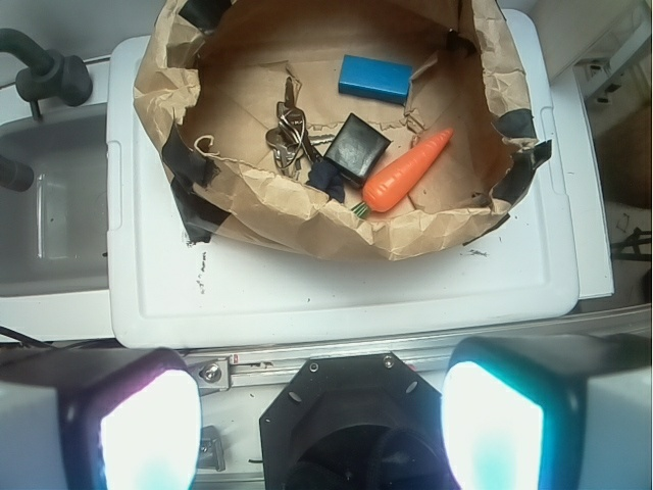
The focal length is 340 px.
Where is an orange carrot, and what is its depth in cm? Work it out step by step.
Pixel: (407, 173)
Opposite edges: (399, 157), (421, 179)
Span in the image = √((421 − 399)² + (179 − 157)²) = 31 px
True span ≈ 2.6 cm
Depth = focal length × true span ÷ span in the image = 340 × 2.6 ÷ 31 = 28.5 cm
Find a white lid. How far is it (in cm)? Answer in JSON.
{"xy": [337, 295], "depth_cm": 29.9}
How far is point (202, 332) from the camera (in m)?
0.300
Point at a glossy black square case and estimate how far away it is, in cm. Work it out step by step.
Pixel: (356, 147)
Opposite edges: (340, 173), (371, 126)
Span in the image = √((371 − 340)² + (173 − 126)²) = 56 px
True span ≈ 4.8 cm
Depth = focal length × true span ÷ span in the image = 340 × 4.8 ÷ 56 = 29.1 cm
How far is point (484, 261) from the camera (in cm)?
29.9
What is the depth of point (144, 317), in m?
0.304
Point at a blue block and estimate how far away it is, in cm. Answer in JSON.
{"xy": [375, 77], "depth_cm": 29.2}
